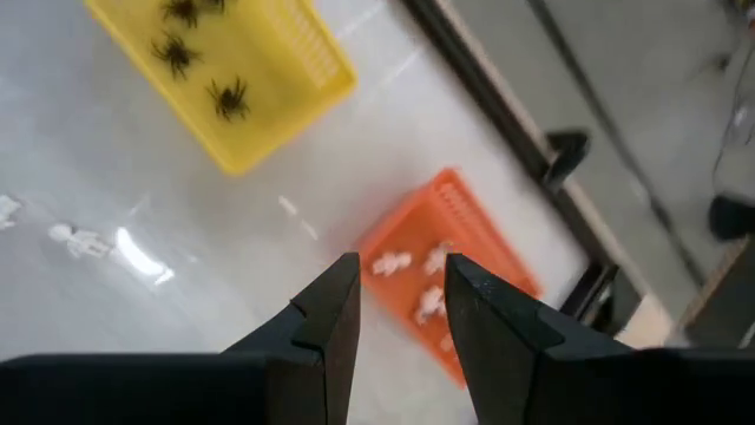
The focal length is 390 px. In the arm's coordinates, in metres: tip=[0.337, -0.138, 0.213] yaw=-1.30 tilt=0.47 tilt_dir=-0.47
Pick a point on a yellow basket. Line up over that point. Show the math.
Yellow basket: at (263, 41)
Spot straight below the gripper: (300, 228)
Offset right in the image ≈ -0.030 m
Offset up in the image ≈ 0.144 m
Image right, in the arm's axes = (cos(yaw), sin(yaw)) = (cos(-1.30), sin(-1.30)) = (0.267, -0.964)
Image up, in the arm's axes = (-sin(yaw), cos(yaw)) = (0.964, 0.267)
Move = offset right × image right + offset up × image up = -0.030 × (0.267, -0.964) + 0.144 × (0.964, 0.267) = (0.131, 0.067) m
Goal = tip + move = (0.337, -0.138) + (0.131, 0.067) = (0.468, -0.071) m
Distance to move = √(0.131² + 0.067²) = 0.147 m
Already lined up (within 0.02 m)? 0.147 ≥ 0.02, so no
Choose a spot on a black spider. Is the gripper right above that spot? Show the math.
Black spider: at (229, 98)
Spot straight below the gripper: (300, 228)
Offset right in the image ≈ -0.055 m
Offset up in the image ≈ 0.098 m
Image right, in the arm's axes = (cos(yaw), sin(yaw)) = (cos(-1.30), sin(-1.30)) = (0.267, -0.964)
Image up, in the arm's axes = (-sin(yaw), cos(yaw)) = (0.964, 0.267)
Move = offset right × image right + offset up × image up = -0.055 × (0.267, -0.964) + 0.098 × (0.964, 0.267) = (0.080, 0.079) m
Goal = tip + move = (0.337, -0.138) + (0.080, 0.079) = (0.417, -0.059) m
Distance to move = √(0.080² + 0.079²) = 0.112 m
Lined up (within 0.02 m)? 0.112 ≥ 0.02, so no
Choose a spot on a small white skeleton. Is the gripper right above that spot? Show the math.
Small white skeleton: at (85, 243)
Spot straight below the gripper: (300, 228)
Offset right in the image ≈ -0.147 m
Offset up in the image ≈ -0.007 m
Image right, in the arm's axes = (cos(yaw), sin(yaw)) = (cos(-1.30), sin(-1.30)) = (0.267, -0.964)
Image up, in the arm's axes = (-sin(yaw), cos(yaw)) = (0.964, 0.267)
Move = offset right × image right + offset up × image up = -0.147 × (0.267, -0.964) + (-0.007) × (0.964, 0.267) = (-0.046, 0.140) m
Goal = tip + move = (0.337, -0.138) + (-0.046, 0.140) = (0.291, 0.002) m
Distance to move = √((-0.046)² + 0.140²) = 0.147 m
Lined up (within 0.02 m)? 0.147 ≥ 0.02, so no
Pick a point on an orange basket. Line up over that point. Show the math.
Orange basket: at (439, 218)
Spot straight below the gripper: (300, 228)
Offset right in the image ≈ 0.128 m
Offset up in the image ≈ 0.006 m
Image right, in the arm's axes = (cos(yaw), sin(yaw)) = (cos(-1.30), sin(-1.30)) = (0.267, -0.964)
Image up, in the arm's axes = (-sin(yaw), cos(yaw)) = (0.964, 0.267)
Move = offset right × image right + offset up × image up = 0.128 × (0.267, -0.964) + 0.006 × (0.964, 0.267) = (0.040, -0.122) m
Goal = tip + move = (0.337, -0.138) + (0.040, -0.122) = (0.377, -0.260) m
Distance to move = √(0.040² + (-0.122)²) = 0.128 m
Already lined up (within 0.02 m)? 0.128 ≥ 0.02, so no
